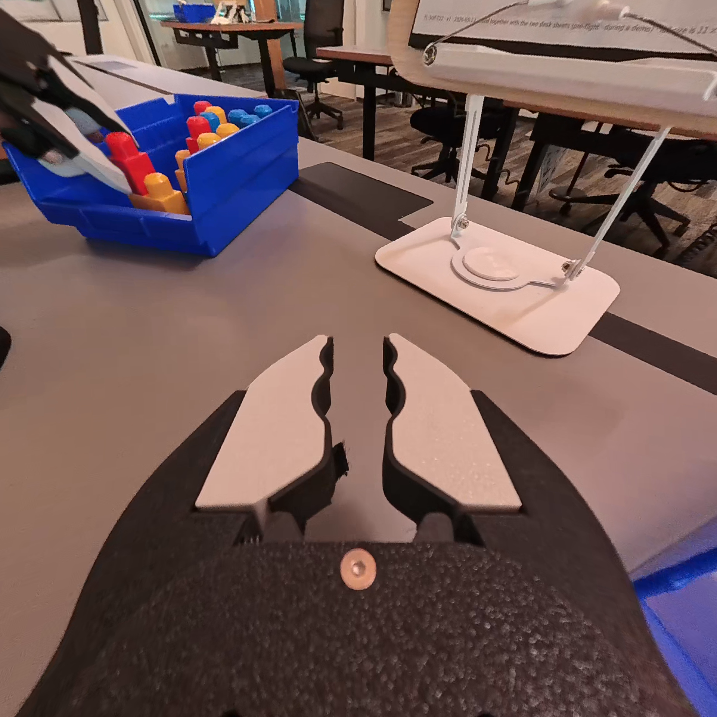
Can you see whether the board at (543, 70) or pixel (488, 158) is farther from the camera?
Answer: pixel (488, 158)
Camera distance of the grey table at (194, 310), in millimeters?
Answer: roughly 291 millimeters
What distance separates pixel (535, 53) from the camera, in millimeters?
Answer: roughly 205 millimeters
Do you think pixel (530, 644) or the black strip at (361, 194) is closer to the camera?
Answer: pixel (530, 644)
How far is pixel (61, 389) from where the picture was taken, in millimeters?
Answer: roughly 229 millimeters
